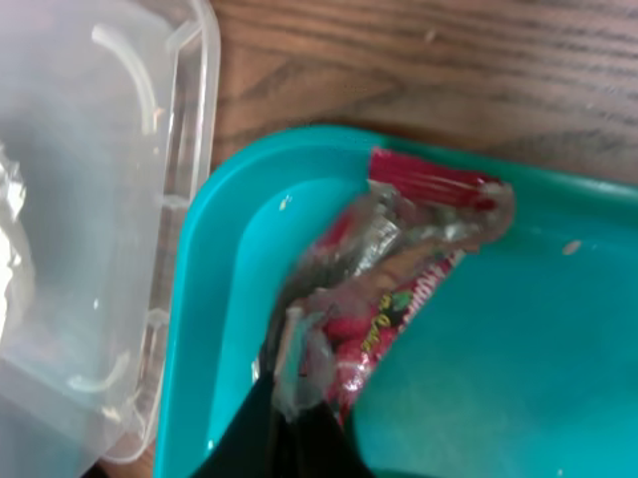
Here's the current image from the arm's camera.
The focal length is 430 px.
Please give distance of the surface at column 363, row 150 from the surface at column 387, row 195. Give it in centimeters. Number only. Answer: 1.4
What's the depth to the surface at column 162, row 247, in centimeters? Number only. Answer: 15.4
Would you say the surface at column 387, row 195 is behind the surface at column 166, row 376, depth-wise, from the camera's view? (Y/N) Answer: N
Quick one: depth of the surface at column 363, row 150, in centimeters? Number only. Answer: 11.1
